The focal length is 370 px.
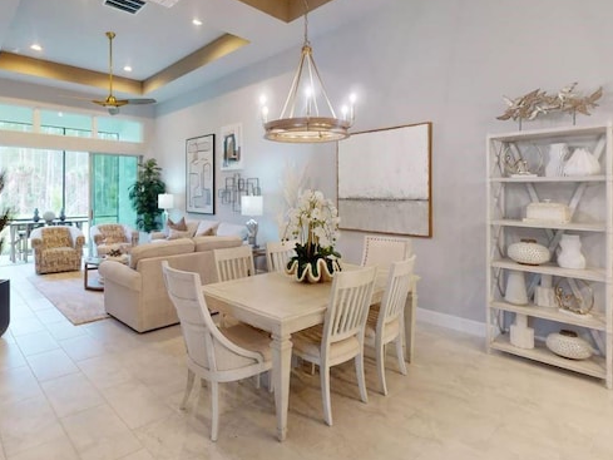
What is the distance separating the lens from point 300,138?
2.96 m

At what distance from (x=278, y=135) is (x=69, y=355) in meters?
2.71

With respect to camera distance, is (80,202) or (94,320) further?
(80,202)

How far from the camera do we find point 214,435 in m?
2.24

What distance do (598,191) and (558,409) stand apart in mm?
1752

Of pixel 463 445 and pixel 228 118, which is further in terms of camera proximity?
pixel 228 118

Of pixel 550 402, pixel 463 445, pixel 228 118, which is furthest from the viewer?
pixel 228 118

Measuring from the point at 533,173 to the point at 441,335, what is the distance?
1802 mm

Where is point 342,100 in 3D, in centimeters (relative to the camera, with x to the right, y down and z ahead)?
(50, -172, 495)

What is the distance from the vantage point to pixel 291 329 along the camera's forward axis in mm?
2200

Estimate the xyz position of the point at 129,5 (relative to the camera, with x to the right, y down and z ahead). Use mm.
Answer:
(-2195, -2819, 4897)

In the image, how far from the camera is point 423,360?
3201 mm

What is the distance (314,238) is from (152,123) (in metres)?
7.97

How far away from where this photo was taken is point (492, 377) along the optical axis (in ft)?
9.32

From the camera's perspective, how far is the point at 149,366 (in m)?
3.28

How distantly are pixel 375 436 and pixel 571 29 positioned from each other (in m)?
3.56

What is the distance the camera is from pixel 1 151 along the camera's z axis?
876 cm

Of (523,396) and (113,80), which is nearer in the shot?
(523,396)

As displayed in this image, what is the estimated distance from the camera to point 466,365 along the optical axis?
121 inches

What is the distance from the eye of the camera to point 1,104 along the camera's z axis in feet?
25.0

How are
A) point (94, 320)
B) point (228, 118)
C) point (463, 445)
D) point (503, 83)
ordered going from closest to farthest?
point (463, 445)
point (503, 83)
point (94, 320)
point (228, 118)

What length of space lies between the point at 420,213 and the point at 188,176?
5670 millimetres

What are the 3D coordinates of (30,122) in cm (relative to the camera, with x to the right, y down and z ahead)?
(-566, -224, 828)
